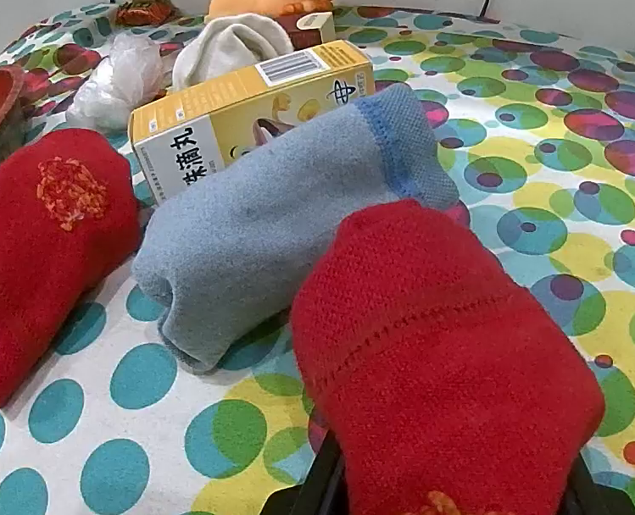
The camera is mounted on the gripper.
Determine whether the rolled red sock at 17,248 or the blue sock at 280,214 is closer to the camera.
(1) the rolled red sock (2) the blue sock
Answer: (2)
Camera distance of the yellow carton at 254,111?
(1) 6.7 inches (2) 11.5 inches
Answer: (1)
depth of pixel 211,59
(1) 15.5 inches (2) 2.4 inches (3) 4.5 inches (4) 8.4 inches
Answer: (4)
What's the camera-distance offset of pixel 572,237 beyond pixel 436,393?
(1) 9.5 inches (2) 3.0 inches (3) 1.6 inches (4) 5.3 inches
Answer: (2)
